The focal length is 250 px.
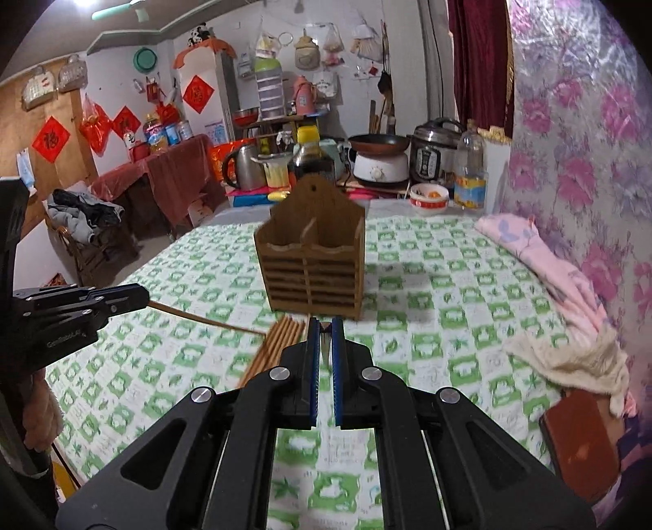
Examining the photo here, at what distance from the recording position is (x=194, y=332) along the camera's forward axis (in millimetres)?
352

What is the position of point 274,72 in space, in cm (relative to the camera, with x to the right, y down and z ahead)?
(-45.7, -163.7, 169.3)

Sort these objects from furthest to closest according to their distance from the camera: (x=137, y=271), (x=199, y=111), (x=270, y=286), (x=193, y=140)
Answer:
1. (x=199, y=111)
2. (x=193, y=140)
3. (x=137, y=271)
4. (x=270, y=286)

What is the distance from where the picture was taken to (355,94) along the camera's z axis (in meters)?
1.995

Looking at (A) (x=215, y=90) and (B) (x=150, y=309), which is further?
(A) (x=215, y=90)

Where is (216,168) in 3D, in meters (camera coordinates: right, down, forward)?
(-0.987, -0.836, 1.998)

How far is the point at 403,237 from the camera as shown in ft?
1.853

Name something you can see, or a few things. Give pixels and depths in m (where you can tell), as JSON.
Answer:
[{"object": "wooden utensil holder", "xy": [314, 269], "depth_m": 0.332}, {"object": "pink cloth", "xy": [538, 261], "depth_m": 0.364}, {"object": "beige cloth", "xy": [571, 359]}]

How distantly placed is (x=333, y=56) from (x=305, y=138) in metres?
2.260

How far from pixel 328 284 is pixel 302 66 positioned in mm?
2426

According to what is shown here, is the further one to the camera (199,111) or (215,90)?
(199,111)

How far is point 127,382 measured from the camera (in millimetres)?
249

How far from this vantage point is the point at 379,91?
75.08 inches

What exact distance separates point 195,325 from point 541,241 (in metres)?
0.685

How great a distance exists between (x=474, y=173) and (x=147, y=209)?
8.640ft

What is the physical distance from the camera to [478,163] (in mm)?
619

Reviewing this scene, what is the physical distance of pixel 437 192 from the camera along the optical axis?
2.265 ft

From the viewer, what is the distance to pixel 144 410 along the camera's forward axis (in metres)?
0.217
